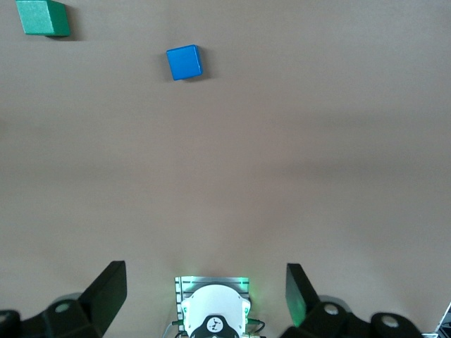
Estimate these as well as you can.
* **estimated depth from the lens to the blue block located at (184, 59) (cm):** 46.0
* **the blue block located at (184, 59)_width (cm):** 5.3
